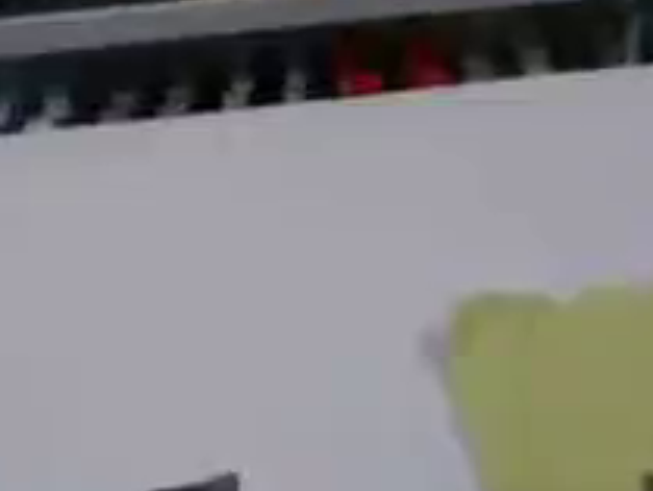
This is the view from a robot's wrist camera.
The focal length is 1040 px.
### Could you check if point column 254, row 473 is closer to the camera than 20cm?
nope

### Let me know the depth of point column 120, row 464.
about 35.3cm

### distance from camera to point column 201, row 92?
about 127.7cm

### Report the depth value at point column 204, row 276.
about 46.1cm

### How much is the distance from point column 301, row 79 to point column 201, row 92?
about 12.4cm

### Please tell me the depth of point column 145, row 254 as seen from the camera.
about 48.4cm

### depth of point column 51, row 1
about 109.5cm

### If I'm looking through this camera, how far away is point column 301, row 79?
about 126.1cm

